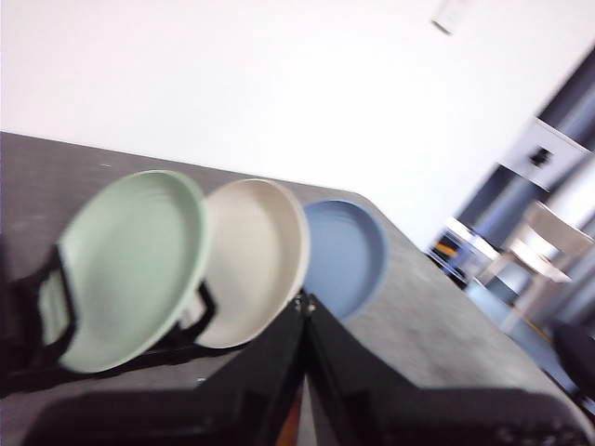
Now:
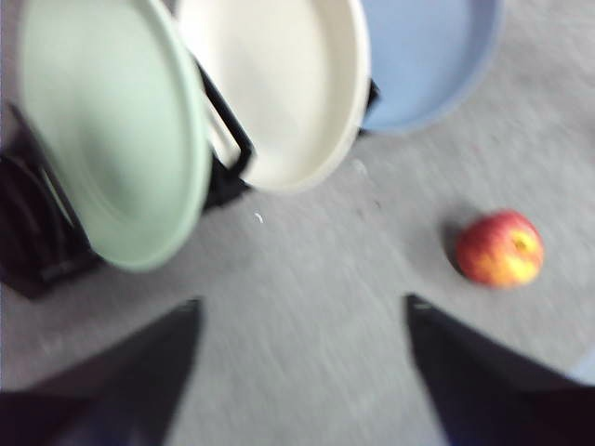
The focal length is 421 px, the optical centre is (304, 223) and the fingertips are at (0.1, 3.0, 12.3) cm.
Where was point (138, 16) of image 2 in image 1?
[173, 207]
